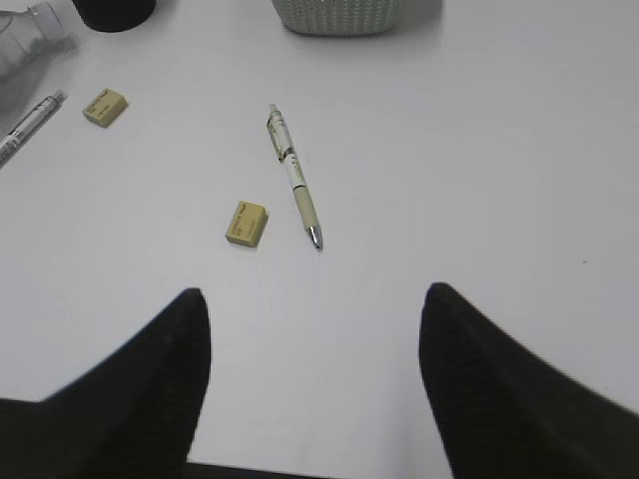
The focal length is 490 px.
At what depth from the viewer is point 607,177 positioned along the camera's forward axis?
0.395 m

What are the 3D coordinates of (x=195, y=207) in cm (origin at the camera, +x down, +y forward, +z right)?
(-1.1, 39.3, -10.1)

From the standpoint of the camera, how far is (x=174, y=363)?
0.308 feet

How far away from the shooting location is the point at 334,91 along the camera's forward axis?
1.472 feet

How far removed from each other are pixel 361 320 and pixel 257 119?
203mm

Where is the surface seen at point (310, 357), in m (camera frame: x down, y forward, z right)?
(0.092, 0.332, -0.008)

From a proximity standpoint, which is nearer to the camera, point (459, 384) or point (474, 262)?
point (459, 384)

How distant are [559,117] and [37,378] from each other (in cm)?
45.1

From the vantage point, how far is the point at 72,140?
42.9 cm

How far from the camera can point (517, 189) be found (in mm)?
392

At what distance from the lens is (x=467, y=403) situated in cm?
9.2

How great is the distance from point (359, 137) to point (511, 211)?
13.8 cm

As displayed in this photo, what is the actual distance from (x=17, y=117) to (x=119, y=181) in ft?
0.416

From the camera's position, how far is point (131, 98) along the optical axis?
451 millimetres

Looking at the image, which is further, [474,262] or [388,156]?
[388,156]

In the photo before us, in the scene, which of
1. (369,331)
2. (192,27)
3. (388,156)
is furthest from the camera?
(192,27)

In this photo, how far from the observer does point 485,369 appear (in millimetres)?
83
